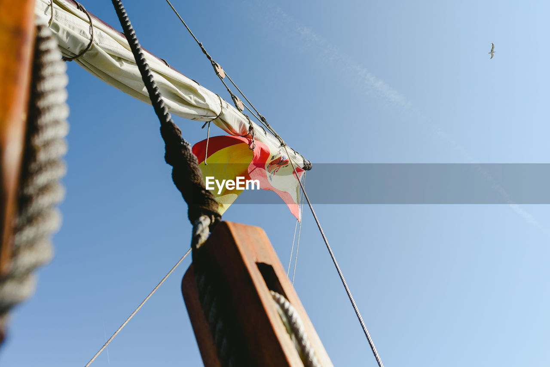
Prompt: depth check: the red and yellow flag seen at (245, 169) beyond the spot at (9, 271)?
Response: Yes

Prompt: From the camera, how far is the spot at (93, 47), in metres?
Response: Looks like 2.703 m.

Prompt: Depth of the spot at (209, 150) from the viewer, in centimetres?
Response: About 405.6 cm from the camera.

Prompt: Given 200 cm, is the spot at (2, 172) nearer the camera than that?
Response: Yes

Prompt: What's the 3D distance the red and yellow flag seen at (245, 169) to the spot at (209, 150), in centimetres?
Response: Roughly 47.5 cm.

